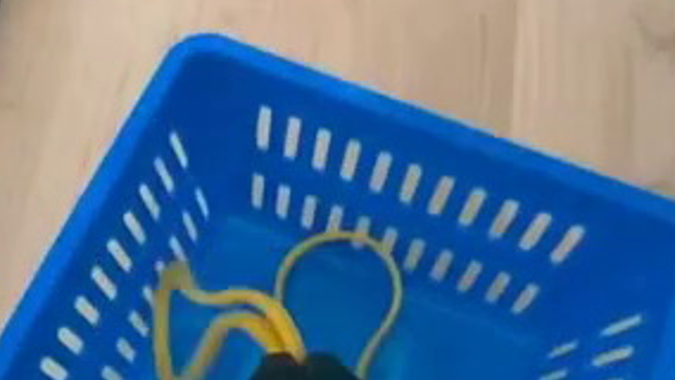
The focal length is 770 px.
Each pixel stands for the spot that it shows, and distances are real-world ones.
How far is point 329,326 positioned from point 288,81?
0.214ft

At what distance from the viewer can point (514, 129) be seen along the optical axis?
0.228 meters

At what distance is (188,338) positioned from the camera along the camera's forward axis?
18.8cm

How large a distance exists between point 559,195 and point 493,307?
4.5 cm

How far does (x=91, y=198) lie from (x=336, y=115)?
0.174 ft

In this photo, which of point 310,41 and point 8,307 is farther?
point 310,41

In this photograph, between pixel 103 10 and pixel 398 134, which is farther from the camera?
pixel 103 10

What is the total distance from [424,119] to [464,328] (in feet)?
0.206

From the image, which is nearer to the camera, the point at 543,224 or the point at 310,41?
the point at 543,224

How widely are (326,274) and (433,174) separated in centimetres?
4.7

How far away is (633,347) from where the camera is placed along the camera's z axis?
0.151 meters

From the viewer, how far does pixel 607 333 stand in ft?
0.540

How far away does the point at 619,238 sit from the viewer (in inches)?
6.31

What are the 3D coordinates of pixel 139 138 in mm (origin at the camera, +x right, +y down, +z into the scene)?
(-40, -10, 154)

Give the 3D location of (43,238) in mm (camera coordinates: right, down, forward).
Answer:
(-80, 13, 201)

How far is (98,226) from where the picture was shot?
0.148 metres

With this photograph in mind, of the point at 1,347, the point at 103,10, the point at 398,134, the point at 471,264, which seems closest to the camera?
the point at 1,347

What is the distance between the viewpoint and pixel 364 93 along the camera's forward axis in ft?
0.527

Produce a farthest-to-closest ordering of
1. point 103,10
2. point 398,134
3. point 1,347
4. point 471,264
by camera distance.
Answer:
point 103,10 > point 471,264 > point 398,134 > point 1,347

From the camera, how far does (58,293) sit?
0.141m

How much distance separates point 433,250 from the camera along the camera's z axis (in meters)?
0.186

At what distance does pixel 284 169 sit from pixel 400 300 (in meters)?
0.045

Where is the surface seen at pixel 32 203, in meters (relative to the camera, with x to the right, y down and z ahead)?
(-0.085, 0.003, 0.206)
